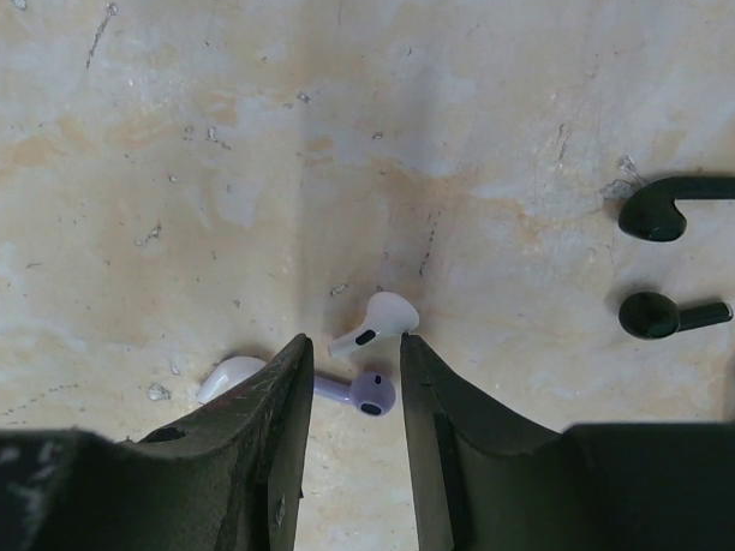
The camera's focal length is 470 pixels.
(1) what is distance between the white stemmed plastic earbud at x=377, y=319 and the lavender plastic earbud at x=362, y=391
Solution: Straight line: 2.7 centimetres.
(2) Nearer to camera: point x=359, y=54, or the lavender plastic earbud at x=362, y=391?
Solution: Point x=359, y=54 is closest.
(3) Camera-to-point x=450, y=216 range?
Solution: I'd say 13.6 centimetres.
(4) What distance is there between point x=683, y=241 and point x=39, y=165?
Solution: Roughly 19.2 centimetres in a straight line.
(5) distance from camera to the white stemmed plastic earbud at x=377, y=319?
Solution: Roughly 14.4 centimetres.
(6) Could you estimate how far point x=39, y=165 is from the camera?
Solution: That's 14.2 centimetres.
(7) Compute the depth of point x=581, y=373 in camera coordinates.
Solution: The depth is 15.5 centimetres.
